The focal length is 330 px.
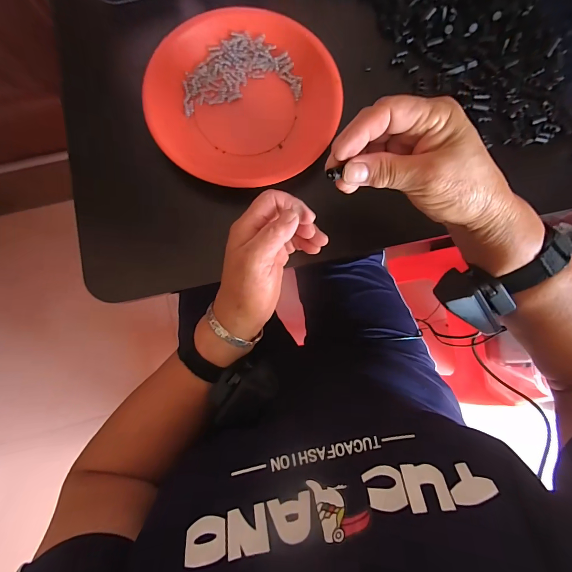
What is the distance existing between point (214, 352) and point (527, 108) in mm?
417

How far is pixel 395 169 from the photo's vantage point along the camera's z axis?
8.60 inches

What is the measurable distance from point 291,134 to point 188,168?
4.67 inches

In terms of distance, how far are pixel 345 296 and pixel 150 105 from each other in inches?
14.14

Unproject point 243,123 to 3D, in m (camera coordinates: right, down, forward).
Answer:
(-0.047, -0.178, 0.348)

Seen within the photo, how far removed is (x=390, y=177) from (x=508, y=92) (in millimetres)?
258

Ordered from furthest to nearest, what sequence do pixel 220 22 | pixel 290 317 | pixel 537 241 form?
pixel 290 317, pixel 220 22, pixel 537 241

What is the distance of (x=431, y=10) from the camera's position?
34.8 centimetres

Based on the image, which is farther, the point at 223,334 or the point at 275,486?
the point at 223,334

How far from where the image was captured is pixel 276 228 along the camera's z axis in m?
0.26

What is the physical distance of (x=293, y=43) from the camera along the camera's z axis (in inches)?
13.27

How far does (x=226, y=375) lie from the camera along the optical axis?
280mm

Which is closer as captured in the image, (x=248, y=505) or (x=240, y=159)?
(x=248, y=505)

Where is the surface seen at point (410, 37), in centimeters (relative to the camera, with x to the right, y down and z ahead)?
(14.1, -28.2, 35.8)

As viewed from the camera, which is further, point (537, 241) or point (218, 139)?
point (218, 139)

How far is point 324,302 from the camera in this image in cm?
52.7

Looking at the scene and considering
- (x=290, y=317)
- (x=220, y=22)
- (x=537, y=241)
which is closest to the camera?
(x=537, y=241)

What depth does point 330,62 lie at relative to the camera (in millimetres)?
327

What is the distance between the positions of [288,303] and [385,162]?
397 mm

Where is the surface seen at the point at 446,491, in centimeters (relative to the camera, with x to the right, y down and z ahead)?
(9.9, 12.6, 20.7)

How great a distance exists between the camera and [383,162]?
0.22 meters

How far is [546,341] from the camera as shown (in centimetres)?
28.1

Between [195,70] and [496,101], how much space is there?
333mm
